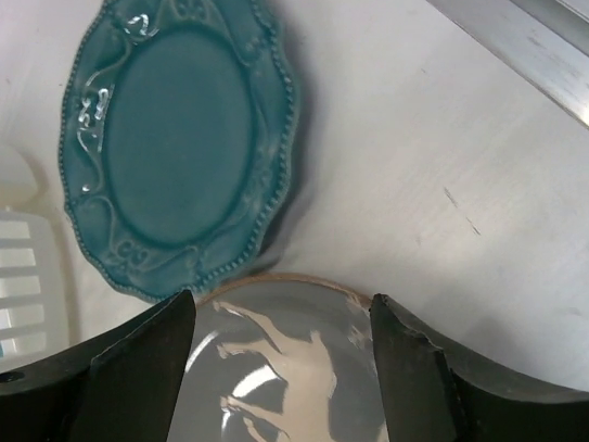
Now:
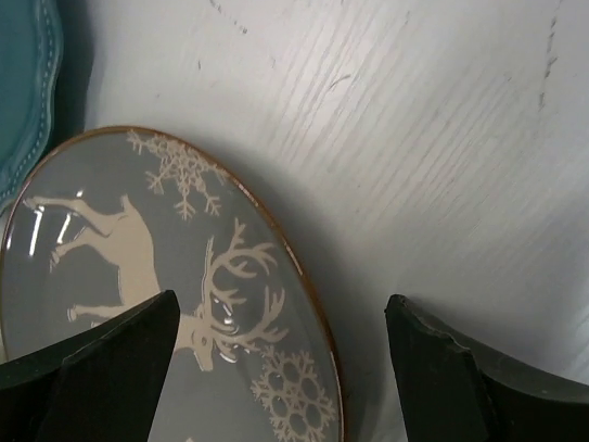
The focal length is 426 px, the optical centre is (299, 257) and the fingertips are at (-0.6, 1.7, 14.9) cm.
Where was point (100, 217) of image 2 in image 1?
[281, 336]
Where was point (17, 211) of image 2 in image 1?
[200, 305]
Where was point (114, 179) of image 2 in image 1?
[313, 318]
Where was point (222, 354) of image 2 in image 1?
out of view
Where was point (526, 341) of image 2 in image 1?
out of view
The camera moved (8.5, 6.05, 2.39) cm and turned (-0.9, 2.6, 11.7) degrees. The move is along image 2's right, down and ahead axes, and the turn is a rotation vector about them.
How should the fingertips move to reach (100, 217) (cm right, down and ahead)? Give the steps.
In image 1: (281, 336)
Lens distortion: small
Corrected for the turn = (281, 336) rotated by (0.9, -2.6, -11.7) degrees = (278, 333)
Disparity in x = 278 - 100 = 178 px
Pixels from centre = 278 - 299 = -21 px
Depth = (focal length * move right - pixels from centre * move ahead) / disparity = (426 * 8.5 - (-21) * 2.39) / 178 = (3621 - (-50.19)) / 178 = 3671.19 / 178 = 20.6 cm
Right of the camera = (x - centre x) * depth / focal length = (100 - 299) * 20.6 / 426 = -9.6 cm
Down from the camera = (y - centre y) * depth / focal length = (217 - 257) * 20.6 / 426 = -1.9 cm
From the fingertips = (right, down, depth) - fingertips = (-9.6, -1.9, 20.6) - (-0.6, 1.7, 14.9) = (-9.0, -3.6, 5.7) cm
Would the fingertips close on that exact spot? no
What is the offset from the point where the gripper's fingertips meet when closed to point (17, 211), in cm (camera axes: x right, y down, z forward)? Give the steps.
In image 1: (200, 305)
Lens distortion: small
Corrected for the turn = (200, 305) rotated by (0.9, -2.6, -11.7) degrees = (191, 320)
Disparity in x = 191 - 17 = 174 px
Pixels from centre = 191 - 299 = -108 px
Depth = (focal length * move right - pixels from centre * move ahead) / disparity = (426 * 8.5 - (-108) * 2.39) / 174 = (3621 - (-258.12)) / 174 = 3879.12 / 174 = 22.3 cm
Right of the camera: about -15.0 cm
Down from the camera: about -2.5 cm
From the fingertips = (right, down, depth) - fingertips = (-15.0, -2.5, 22.3) - (-0.6, 1.7, 14.9) = (-14.4, -4.2, 7.4) cm
Would the fingertips close on that exact spot? no
